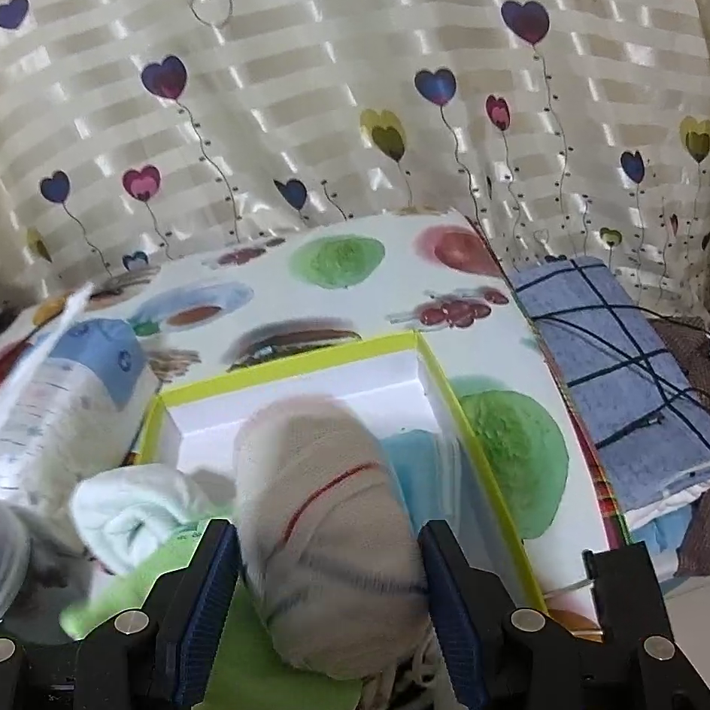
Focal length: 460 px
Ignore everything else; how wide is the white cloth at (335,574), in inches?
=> Approx. 1.7 inches
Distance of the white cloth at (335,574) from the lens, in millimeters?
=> Approx. 103 millimeters
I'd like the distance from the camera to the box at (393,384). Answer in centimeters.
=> Approx. 25.8 centimeters
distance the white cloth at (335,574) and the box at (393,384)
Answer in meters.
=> Approx. 0.169 meters
